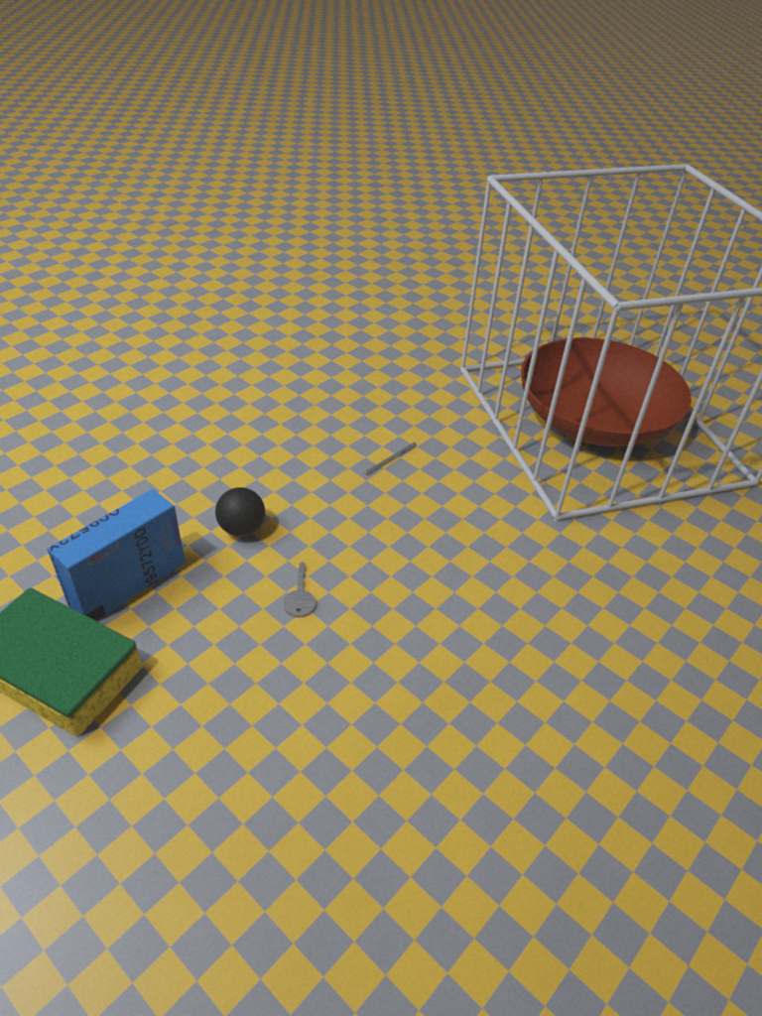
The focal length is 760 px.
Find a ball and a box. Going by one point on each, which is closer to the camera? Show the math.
Ball: pixel (240, 511), depth ≈ 63.3 cm
Box: pixel (118, 555), depth ≈ 57.1 cm
Compare the depths: 57.1 < 63.3
Closer: box
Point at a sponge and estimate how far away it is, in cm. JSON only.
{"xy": [62, 661], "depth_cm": 52.5}
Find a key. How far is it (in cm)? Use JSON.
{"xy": [300, 598], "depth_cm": 61.0}
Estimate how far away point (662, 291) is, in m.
1.036
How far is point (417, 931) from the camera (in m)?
0.439
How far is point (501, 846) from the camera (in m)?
0.477
